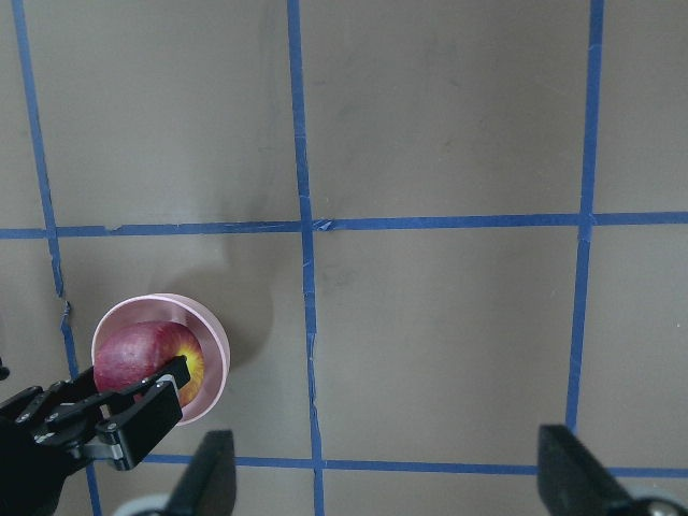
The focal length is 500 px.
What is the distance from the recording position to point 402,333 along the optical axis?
0.453 meters

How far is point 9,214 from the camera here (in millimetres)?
469

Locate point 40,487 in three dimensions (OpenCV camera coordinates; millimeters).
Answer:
(-168, 125, 272)

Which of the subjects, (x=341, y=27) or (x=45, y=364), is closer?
(x=341, y=27)

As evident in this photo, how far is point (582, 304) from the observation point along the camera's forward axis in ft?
1.412

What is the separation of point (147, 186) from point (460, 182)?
0.905 ft

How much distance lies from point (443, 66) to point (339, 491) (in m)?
0.407

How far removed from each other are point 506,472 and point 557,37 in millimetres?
385

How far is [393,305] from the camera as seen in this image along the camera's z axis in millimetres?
448

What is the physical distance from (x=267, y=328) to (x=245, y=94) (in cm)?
21.0

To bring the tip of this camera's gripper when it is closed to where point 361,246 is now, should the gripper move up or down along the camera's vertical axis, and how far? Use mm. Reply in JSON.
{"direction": "up", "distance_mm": 69}

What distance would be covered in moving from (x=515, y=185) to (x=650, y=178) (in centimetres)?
10.6

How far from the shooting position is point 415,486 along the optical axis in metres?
0.486

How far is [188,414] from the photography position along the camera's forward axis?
0.436 metres

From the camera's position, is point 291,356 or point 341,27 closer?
point 341,27

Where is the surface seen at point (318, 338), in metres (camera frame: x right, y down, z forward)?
(-0.025, 0.073, 0.463)

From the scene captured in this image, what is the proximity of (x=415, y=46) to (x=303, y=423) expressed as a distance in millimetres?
353

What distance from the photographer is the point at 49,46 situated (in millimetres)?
431

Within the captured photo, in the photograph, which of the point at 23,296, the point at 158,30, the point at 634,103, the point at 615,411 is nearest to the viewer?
the point at 634,103

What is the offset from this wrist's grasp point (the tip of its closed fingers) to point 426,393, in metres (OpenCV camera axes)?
(0.063, 0.067, 0.303)

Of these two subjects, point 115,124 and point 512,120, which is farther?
point 115,124

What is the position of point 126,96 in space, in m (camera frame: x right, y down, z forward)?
(-0.190, -0.142, 0.433)

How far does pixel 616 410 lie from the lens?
0.448m

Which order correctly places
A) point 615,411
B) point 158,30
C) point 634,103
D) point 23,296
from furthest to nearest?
point 23,296 → point 615,411 → point 158,30 → point 634,103

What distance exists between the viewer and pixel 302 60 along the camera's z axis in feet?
1.348

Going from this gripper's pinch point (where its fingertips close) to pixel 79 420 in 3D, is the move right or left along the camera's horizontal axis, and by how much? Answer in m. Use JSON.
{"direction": "left", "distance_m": 0.175}

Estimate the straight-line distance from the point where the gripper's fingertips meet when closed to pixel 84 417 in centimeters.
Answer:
22.9
